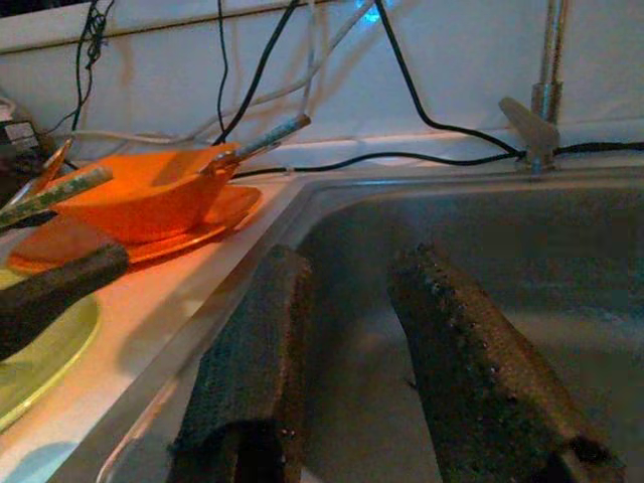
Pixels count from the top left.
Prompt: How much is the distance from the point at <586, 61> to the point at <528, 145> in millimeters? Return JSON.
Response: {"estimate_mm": 104}

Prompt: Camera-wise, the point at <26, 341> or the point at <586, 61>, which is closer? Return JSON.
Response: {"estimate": "point at <26, 341>"}

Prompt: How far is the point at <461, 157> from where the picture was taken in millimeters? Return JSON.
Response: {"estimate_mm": 448}

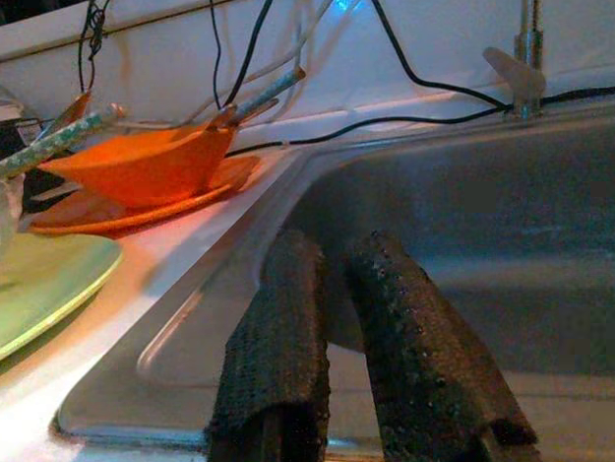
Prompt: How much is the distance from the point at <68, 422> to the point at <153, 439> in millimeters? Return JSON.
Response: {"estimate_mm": 36}

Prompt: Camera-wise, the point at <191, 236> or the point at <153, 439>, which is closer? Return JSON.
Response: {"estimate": "point at <153, 439>"}

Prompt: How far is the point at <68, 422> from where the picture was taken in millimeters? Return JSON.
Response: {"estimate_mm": 129}

